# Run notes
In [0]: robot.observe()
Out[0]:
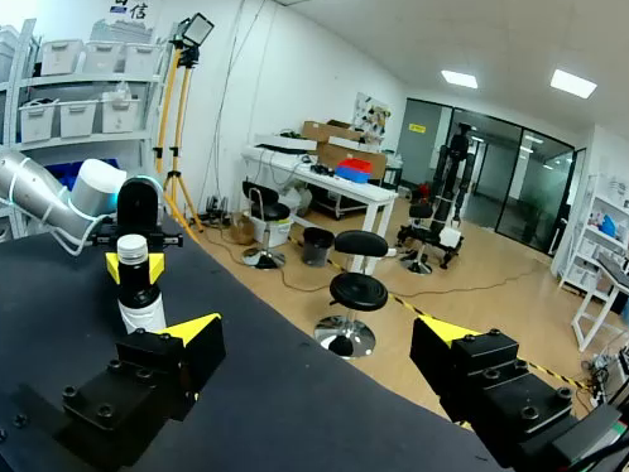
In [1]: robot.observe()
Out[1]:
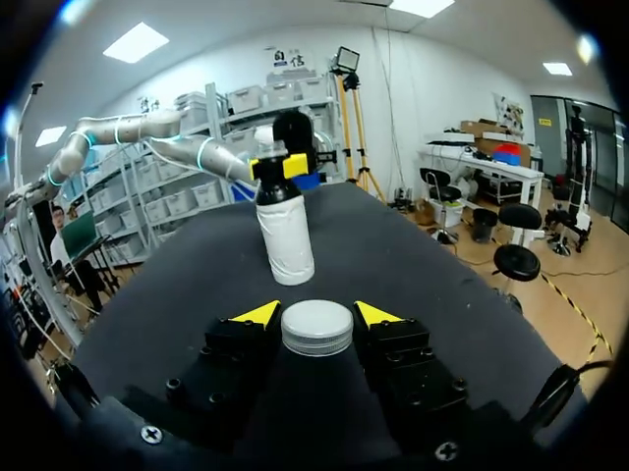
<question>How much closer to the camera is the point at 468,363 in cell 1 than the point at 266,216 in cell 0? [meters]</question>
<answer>1.76</answer>
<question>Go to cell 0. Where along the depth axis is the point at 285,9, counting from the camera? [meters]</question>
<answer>2.18</answer>
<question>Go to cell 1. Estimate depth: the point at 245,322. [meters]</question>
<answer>0.08</answer>
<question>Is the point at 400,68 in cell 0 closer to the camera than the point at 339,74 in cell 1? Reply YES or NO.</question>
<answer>NO</answer>
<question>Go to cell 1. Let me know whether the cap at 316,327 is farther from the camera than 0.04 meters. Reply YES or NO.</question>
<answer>YES</answer>
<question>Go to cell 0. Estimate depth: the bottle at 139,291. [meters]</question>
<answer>0.27</answer>
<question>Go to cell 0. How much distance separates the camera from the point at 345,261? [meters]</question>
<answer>2.37</answer>
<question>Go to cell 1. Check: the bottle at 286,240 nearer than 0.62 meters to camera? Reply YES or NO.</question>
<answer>YES</answer>
